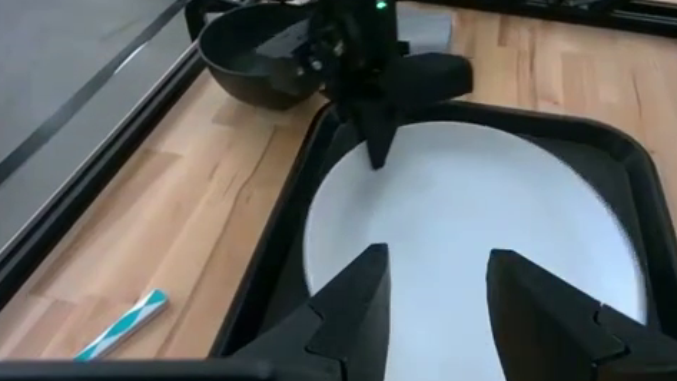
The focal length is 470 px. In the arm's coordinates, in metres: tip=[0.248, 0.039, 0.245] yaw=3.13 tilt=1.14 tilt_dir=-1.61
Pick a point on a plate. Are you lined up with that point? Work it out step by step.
Plate: pixel (471, 194)
Where the gripper would land, going straight down: below the picture
Error right in the picture ≈ 0.062 m
Error up in the picture ≈ 0.218 m
Picture right, in the arm's axes = (cos(yaw), sin(yaw)) = (cos(3.13), sin(3.13)) = (-1.000, 0.012)
Picture up, in the arm's axes = (-sin(yaw), cos(yaw)) = (-0.012, -1.000)
Move = error right · picture right + error up · picture up = 0.062 · (-1.000, 0.012) + 0.218 · (-0.012, -1.000) = (-0.065, -0.217) m
Target = tip + move = (0.248, 0.039) + (-0.065, -0.217) = (0.183, -0.178) m
Distance to move = √((-0.065)² + (-0.217)²) = 0.227 m
Lined up (within 0.02 m)? 0.227 ≥ 0.02, so no
